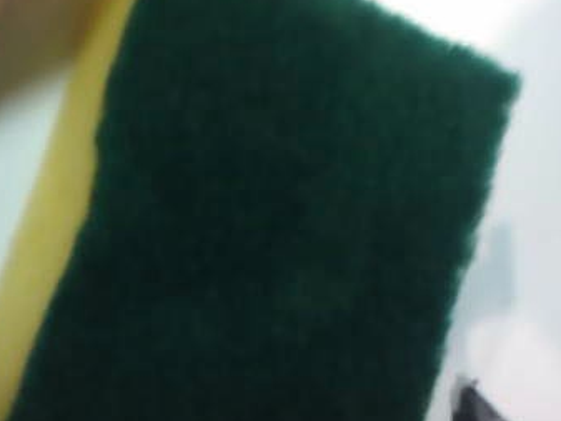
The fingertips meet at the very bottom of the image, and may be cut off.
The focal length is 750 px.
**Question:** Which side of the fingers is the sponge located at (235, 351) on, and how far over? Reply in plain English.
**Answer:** 0.006m to the right, more or less.

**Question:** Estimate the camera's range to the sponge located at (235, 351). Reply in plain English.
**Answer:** 0.108m from the camera.

